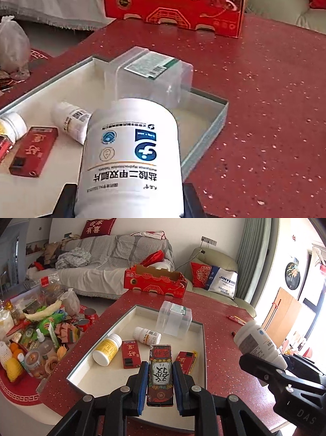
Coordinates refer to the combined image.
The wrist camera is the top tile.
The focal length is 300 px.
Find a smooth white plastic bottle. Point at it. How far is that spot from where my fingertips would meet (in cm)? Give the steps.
Where the fingertips would meet: pixel (131, 197), depth ~ 12.9 cm
Smooth white plastic bottle: pixel (130, 196), depth ~ 8.9 cm
Forward = object depth - fingertip depth = 8.9 - 12.9 = -4.0 cm
Right of the fingertips ~ -0.1 cm
Down from the fingertips ~ -1.2 cm
Distance = sqrt(forward**2 + right**2 + down**2) = sqrt((-4.0)**2 + (-0.1)**2 + (-1.2)**2) = 4.2 cm
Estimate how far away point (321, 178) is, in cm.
27.1
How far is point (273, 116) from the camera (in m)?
0.355
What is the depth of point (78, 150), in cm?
31.4
